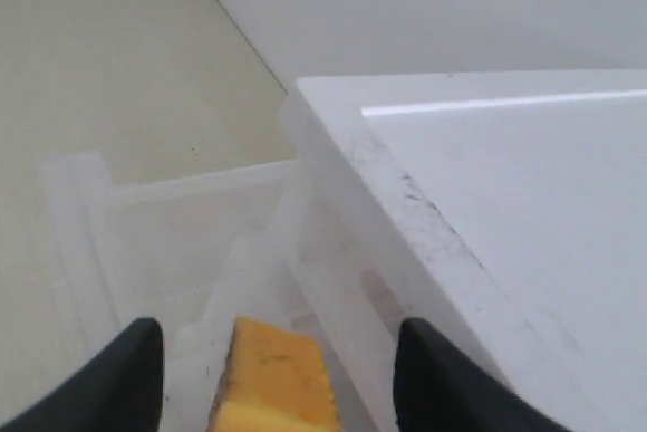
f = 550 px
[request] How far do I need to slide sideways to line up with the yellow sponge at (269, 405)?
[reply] Left: 0.004 metres
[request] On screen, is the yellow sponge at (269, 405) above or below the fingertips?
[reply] Below
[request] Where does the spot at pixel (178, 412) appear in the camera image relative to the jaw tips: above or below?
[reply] Below
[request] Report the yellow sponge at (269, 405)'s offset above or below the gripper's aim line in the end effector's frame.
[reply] Down: 0.006 metres
